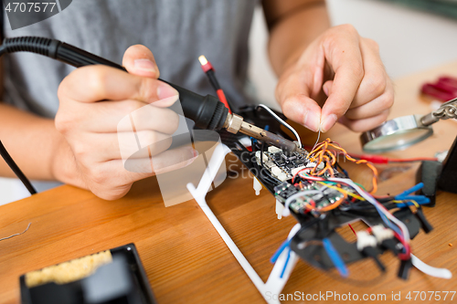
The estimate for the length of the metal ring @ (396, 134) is 0.064 m.
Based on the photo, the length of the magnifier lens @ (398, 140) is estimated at 0.066 m.
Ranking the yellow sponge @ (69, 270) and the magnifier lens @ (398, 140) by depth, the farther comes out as the magnifier lens.
